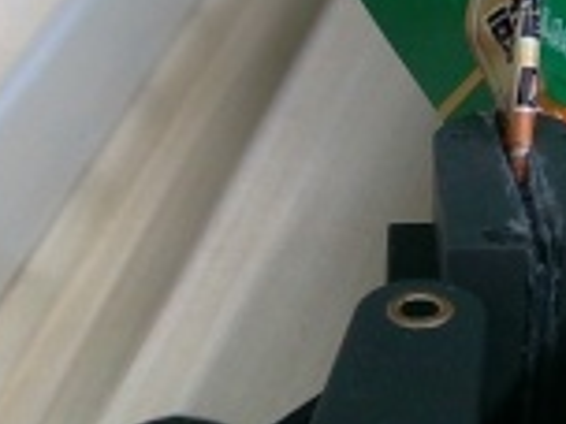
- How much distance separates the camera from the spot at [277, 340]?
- About 167 mm.
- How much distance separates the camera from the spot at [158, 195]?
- About 183 mm.
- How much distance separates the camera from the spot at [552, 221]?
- About 80 mm.
